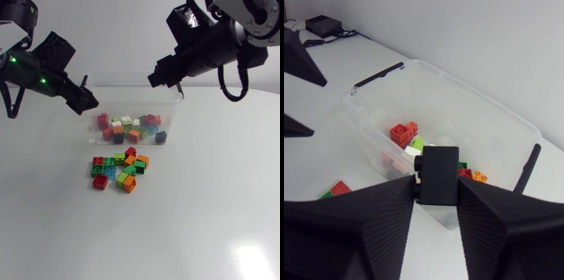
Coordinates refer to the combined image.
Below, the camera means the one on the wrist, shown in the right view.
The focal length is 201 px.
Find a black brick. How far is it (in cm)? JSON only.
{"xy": [438, 167], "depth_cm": 10.0}
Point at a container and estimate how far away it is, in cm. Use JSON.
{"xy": [454, 87], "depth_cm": 35.8}
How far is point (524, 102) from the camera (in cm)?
55.9
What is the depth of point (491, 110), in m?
0.334
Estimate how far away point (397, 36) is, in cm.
72.0
